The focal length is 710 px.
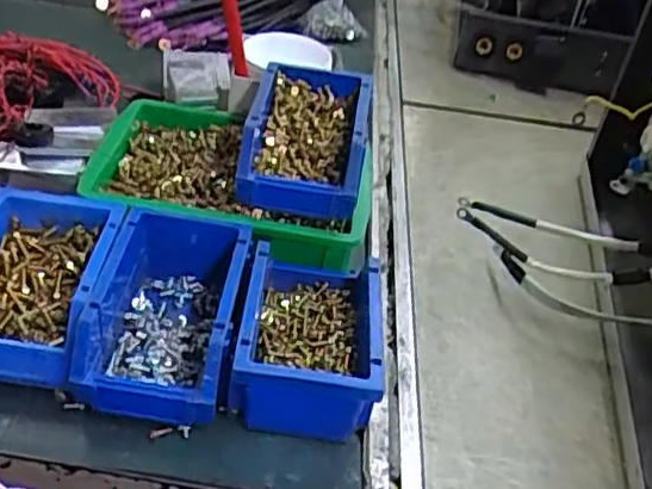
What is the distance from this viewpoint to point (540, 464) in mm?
553

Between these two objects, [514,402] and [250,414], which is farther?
[514,402]

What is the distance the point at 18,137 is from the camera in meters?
0.65

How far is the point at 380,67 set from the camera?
114.5 cm

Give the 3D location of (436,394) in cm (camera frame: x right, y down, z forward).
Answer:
(9.2, 12.4, 59.0)

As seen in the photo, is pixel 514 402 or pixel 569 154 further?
pixel 569 154

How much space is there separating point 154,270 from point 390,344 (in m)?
0.22

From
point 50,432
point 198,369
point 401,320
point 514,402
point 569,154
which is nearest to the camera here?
point 50,432

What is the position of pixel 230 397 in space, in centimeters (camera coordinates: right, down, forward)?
(-6.7, 10.8, 49.4)

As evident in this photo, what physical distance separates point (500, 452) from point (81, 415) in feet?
1.03

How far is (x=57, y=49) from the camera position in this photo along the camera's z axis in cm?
83.8

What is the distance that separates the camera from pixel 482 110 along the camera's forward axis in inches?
41.24

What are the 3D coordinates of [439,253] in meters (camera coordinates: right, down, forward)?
(0.119, 0.009, 0.748)

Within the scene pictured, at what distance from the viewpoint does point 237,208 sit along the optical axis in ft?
1.95

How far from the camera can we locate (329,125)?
0.66 meters

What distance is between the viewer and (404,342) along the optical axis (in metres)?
0.63

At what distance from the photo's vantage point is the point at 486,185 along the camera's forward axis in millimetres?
898

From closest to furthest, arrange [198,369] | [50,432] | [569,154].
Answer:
[50,432]
[198,369]
[569,154]

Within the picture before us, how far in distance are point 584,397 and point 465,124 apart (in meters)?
0.50

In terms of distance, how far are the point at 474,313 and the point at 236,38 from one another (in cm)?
34.7

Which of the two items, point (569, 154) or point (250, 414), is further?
point (569, 154)

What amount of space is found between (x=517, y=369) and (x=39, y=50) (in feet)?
2.13

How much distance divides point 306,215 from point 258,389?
17.1 centimetres
